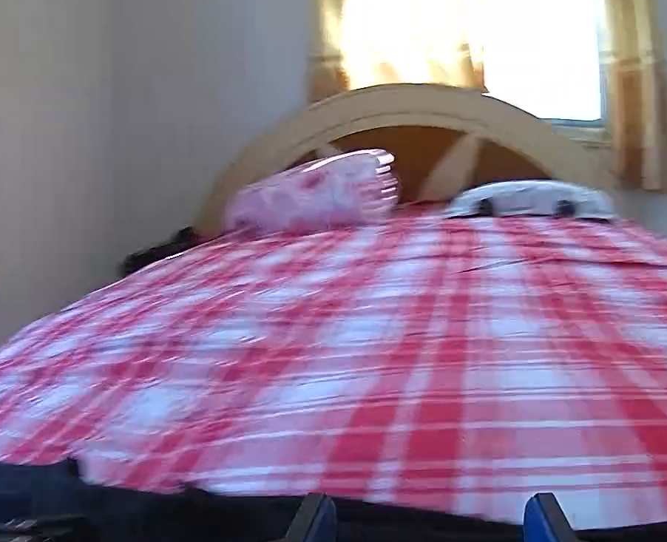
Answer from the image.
the point at (x=475, y=208) observed depth: 1.46 m
sensor-to-point at (x=588, y=170) distance: 1.64 m
the point at (x=387, y=421) observed depth: 0.26 m
depth to the point at (x=574, y=103): 1.72 m
Euclidean the point at (x=475, y=208)–the point at (x=419, y=311): 1.01 m
the point at (x=360, y=452)–the point at (x=588, y=170) distance: 1.81 m
the point at (x=419, y=311) depth: 0.54 m
camera depth of the point at (x=120, y=99): 2.14 m
